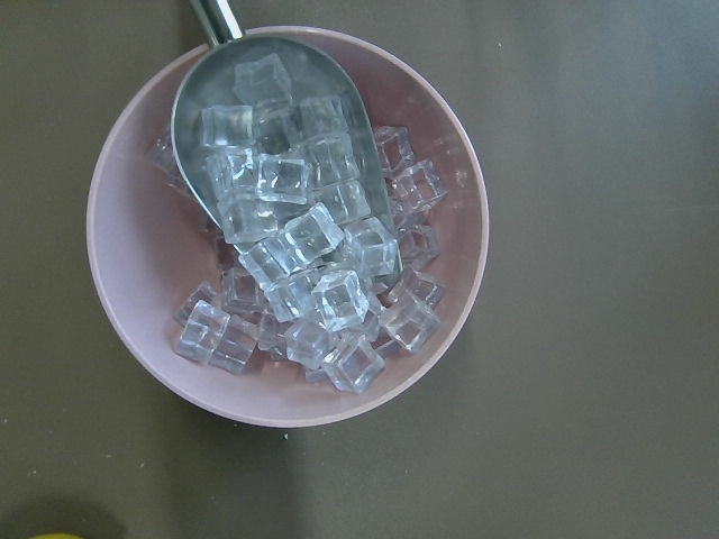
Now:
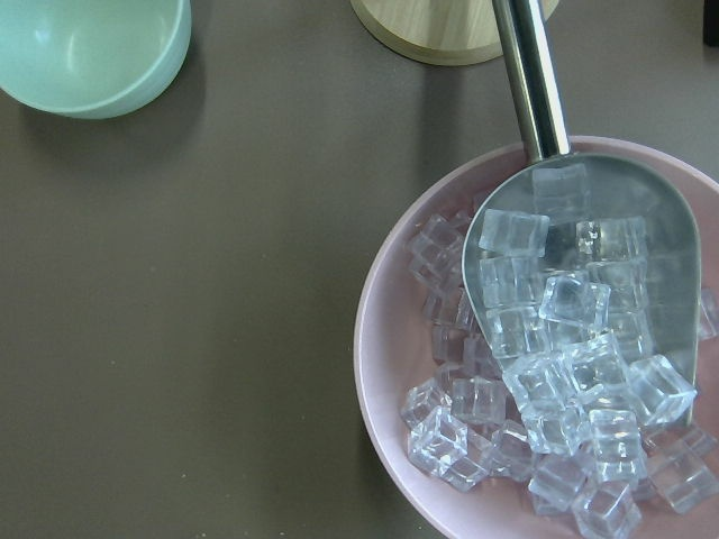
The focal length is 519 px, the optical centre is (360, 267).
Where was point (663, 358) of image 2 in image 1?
[376, 220]
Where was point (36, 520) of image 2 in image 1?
out of view
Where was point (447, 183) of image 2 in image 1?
[154, 87]
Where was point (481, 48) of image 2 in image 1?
out of view
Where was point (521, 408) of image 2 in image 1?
[262, 285]
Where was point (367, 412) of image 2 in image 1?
[110, 309]
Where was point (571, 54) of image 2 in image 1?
out of view
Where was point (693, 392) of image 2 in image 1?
[397, 242]
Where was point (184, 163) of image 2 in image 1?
out of view
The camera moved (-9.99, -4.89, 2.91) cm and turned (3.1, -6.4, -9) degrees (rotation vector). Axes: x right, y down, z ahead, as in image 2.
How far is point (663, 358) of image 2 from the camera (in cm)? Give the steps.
Match in image 1: (376, 220)
Lens distortion: small
With the camera's turn undone = (376, 220) rotated by (-3.1, 6.4, 9) degrees = (439, 255)
Parallax in x = 439 − 663 = -224 px
Pixels from centre = 439 − 360 = 79 px
Depth = (focal length × move right − pixels from centre × move ahead) / parallax = (519 × (-9.99) − 79 × 2.91) / (-224) = (-5184.81 − 229.89) / (-224) = -5414.7 / (-224) = 24.2 cm
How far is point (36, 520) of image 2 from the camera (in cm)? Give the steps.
Match in image 1: out of view, so can't triangulate
Depth ≈ 34.8 cm
